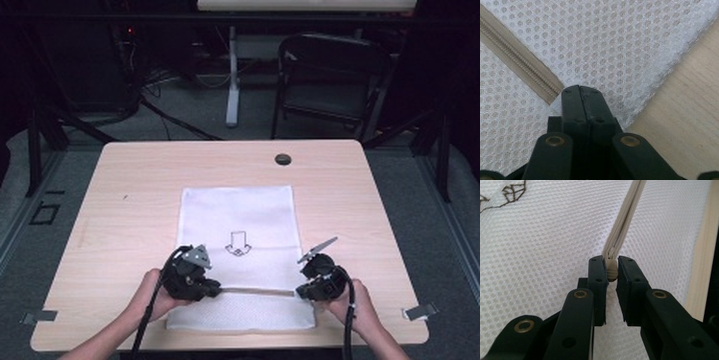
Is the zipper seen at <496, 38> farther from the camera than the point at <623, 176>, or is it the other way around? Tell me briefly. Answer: The zipper seen at <496, 38> is deeper.
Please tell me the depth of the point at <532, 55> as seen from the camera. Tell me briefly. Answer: 11.4cm or so.
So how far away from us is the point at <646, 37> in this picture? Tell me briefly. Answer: Close to 11.5cm.
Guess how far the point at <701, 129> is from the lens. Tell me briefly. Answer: It's 11.4cm away.
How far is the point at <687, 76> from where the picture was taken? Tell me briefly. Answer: I'd say 11.6cm.
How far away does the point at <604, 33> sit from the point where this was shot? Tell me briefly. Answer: Its depth is about 11.6cm.
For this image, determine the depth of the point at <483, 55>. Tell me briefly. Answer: 11.5cm or so.
